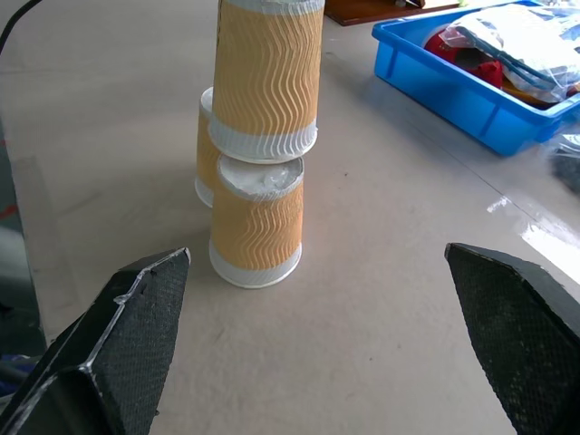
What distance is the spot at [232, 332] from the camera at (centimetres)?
It's about 23.6 cm away.
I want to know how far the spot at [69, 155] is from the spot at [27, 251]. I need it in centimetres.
Around 10.8 cm, point to point.
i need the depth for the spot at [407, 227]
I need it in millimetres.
Estimated at 315 mm.
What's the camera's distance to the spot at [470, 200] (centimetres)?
Maybe 34.7 cm.
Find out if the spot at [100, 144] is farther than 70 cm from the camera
No.
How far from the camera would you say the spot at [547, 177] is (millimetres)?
Approximately 382 mm.
